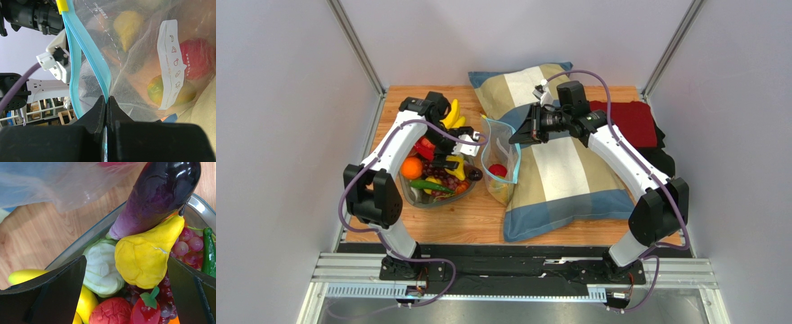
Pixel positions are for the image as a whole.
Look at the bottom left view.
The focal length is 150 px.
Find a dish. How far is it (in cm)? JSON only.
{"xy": [80, 244], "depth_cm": 23.2}
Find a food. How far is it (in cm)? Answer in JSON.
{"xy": [144, 255], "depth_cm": 14.9}
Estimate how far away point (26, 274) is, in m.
0.220
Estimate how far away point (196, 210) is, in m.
0.188
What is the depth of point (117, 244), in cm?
16.9
